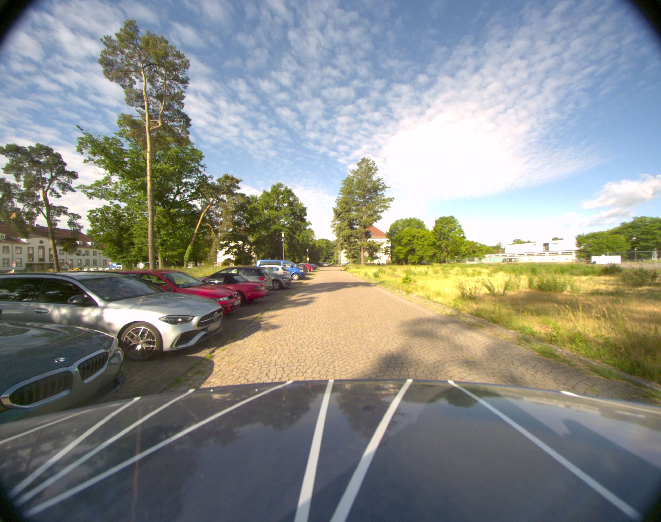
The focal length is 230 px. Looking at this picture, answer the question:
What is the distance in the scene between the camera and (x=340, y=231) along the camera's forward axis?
217 feet

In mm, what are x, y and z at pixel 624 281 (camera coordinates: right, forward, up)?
(14013, 11107, -847)

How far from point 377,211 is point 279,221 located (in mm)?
28070

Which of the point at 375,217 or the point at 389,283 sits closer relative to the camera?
the point at 389,283

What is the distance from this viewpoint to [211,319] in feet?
15.2

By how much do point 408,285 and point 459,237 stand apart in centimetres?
4271

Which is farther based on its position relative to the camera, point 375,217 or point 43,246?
point 43,246

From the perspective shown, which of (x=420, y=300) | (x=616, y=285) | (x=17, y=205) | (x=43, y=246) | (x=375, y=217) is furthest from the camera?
(x=43, y=246)

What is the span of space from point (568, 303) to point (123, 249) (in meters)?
81.5

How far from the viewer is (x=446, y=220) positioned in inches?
1995

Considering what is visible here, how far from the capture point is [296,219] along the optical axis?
72183mm

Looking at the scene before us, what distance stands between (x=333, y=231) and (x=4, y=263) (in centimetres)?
9805

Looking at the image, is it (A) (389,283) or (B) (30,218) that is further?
(B) (30,218)

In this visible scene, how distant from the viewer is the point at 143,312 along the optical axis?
4135 mm

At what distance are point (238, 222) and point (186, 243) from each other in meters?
14.4

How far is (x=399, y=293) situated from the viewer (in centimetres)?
1241

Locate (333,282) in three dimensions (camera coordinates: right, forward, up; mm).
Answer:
(161, 19437, -1536)

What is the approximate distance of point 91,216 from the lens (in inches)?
2213

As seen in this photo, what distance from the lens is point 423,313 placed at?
7.49 meters

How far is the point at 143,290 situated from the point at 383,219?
58.9 metres

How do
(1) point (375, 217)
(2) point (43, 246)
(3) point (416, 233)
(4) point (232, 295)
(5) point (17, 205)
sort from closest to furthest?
(4) point (232, 295) < (5) point (17, 205) < (1) point (375, 217) < (3) point (416, 233) < (2) point (43, 246)

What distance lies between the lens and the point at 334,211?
64.6m

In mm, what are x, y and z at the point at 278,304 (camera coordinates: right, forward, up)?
(-2303, 9989, -1753)
